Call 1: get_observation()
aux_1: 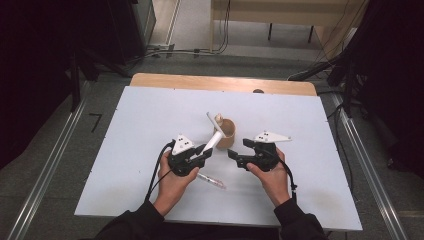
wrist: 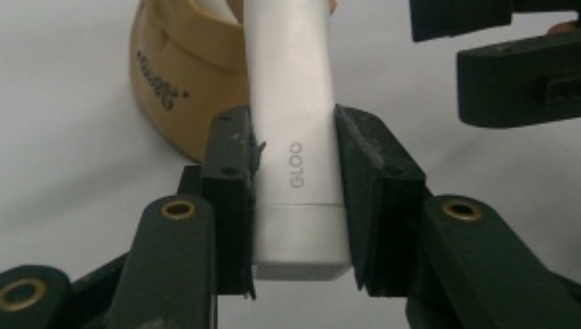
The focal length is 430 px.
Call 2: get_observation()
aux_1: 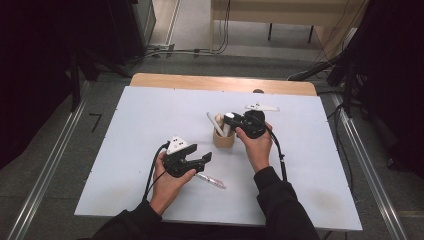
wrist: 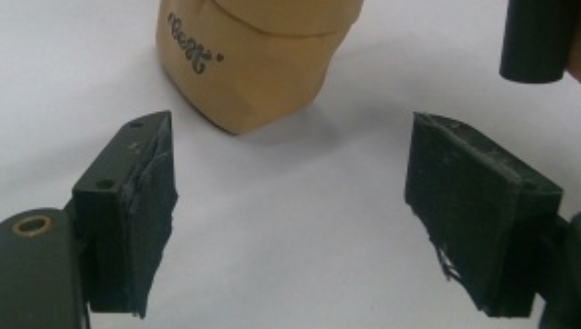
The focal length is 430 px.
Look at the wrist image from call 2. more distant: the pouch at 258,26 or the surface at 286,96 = The surface at 286,96
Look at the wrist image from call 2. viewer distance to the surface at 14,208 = 5.7 in
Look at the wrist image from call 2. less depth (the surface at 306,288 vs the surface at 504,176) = The surface at 504,176
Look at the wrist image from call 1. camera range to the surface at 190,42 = 5.9 in
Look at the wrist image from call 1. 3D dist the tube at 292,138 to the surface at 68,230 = 4.6 in
